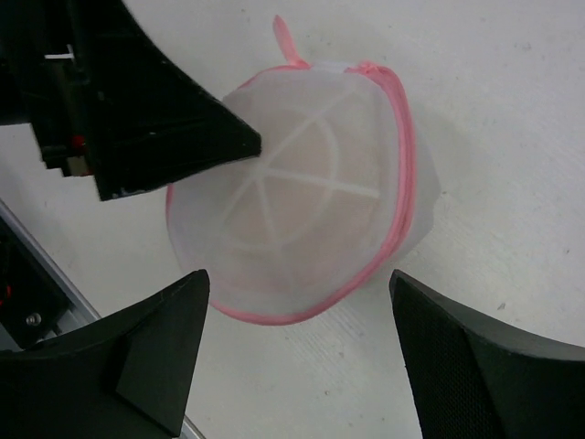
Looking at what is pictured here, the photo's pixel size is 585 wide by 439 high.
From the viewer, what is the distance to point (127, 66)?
5.56 inches

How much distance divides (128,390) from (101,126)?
0.338 feet

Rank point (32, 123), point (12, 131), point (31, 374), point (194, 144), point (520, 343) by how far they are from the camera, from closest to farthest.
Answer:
point (31, 374) → point (520, 343) → point (32, 123) → point (194, 144) → point (12, 131)

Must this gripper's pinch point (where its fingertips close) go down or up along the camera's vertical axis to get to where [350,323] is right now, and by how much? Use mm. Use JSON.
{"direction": "down", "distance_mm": 66}

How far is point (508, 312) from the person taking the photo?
0.283 m

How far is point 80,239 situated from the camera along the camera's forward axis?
373mm

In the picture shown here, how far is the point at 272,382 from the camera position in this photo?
321 mm

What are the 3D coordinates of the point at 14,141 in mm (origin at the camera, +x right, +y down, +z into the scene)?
(-321, -94, 399)

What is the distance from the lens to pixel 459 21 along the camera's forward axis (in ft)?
0.992

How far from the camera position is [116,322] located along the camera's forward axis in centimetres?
9.0

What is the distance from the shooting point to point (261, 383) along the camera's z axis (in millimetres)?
323

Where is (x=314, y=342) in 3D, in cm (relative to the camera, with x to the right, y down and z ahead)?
(1.3, 10.3, 31.4)

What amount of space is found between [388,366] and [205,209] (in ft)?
0.661

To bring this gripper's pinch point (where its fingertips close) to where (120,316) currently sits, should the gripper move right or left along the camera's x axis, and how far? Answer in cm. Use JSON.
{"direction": "left", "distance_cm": 4.6}

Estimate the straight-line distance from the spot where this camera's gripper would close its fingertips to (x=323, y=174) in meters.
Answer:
0.059

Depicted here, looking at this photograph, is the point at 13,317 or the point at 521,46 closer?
the point at 521,46

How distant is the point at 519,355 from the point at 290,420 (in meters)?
0.299

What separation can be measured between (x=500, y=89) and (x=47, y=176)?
1.486 ft

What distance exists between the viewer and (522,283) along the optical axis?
0.282m

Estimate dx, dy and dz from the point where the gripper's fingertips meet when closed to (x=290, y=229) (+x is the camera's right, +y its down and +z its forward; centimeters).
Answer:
(-0.4, -1.6, 4.0)

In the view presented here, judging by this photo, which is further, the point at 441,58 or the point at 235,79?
the point at 235,79

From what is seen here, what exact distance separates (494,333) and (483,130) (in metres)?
0.259

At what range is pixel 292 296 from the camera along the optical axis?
19.4cm

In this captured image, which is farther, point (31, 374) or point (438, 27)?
point (438, 27)

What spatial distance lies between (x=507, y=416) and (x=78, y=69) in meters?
0.164

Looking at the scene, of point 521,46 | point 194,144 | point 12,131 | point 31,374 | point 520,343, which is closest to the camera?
point 31,374

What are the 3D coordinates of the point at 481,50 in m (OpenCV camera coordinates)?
(0.152, -0.146, 0.297)
